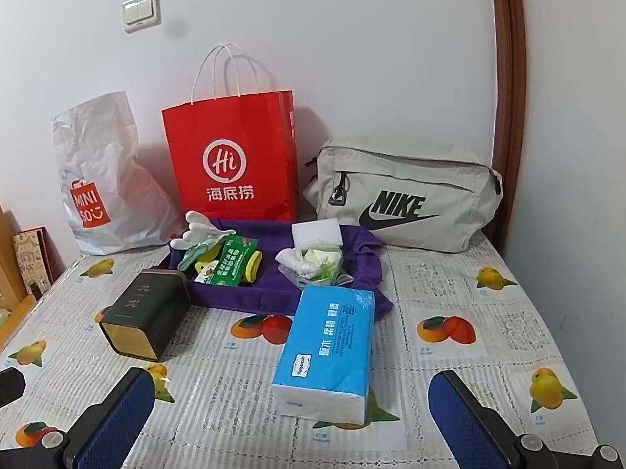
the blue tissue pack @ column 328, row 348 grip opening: 89 mm.
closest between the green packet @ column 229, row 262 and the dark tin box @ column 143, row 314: The dark tin box.
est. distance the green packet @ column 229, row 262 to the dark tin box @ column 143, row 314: 176 mm.
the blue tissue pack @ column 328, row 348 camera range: 312 mm.
